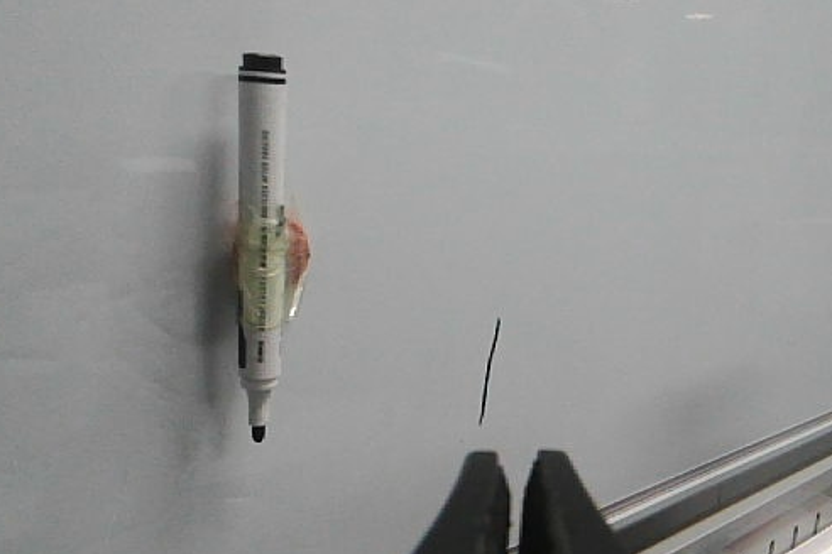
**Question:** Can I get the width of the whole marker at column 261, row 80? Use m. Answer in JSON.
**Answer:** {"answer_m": 0.016}

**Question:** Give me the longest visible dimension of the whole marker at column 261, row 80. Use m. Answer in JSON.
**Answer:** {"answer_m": 0.135}

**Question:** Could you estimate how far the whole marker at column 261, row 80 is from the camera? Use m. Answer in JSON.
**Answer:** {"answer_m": 0.276}

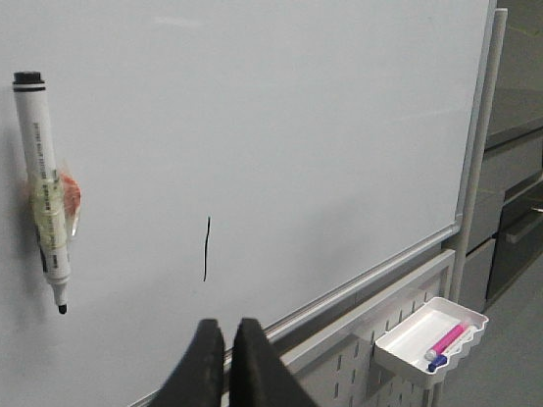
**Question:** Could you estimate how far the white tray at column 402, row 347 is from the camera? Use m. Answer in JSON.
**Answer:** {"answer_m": 0.693}

